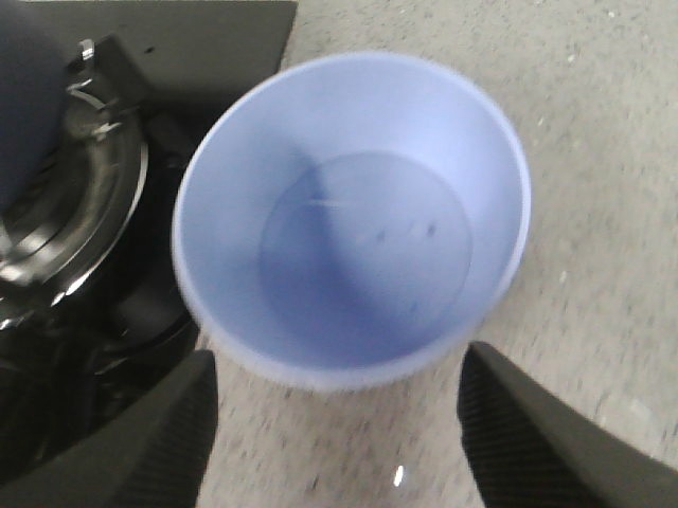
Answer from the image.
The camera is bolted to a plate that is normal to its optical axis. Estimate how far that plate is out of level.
25°.
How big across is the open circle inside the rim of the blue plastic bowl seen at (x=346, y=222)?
14.4 centimetres.
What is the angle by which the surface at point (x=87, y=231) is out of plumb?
80°.
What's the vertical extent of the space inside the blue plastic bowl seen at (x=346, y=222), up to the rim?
6.3 centimetres.
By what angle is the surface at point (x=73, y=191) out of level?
80°.
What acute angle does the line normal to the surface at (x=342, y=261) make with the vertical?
5°.
